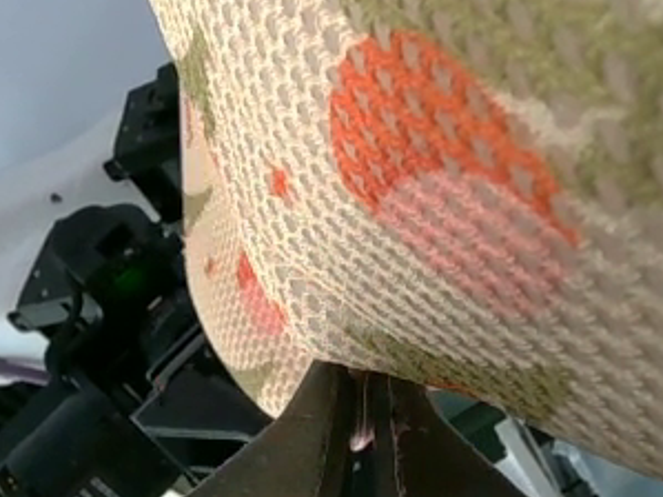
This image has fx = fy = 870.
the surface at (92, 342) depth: 376 millimeters.
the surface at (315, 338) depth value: 132 millimeters.
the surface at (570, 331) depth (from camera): 89 millimeters.
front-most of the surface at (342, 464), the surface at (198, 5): The surface at (342, 464).
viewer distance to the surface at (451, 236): 93 millimeters.
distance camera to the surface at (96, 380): 355 millimeters.
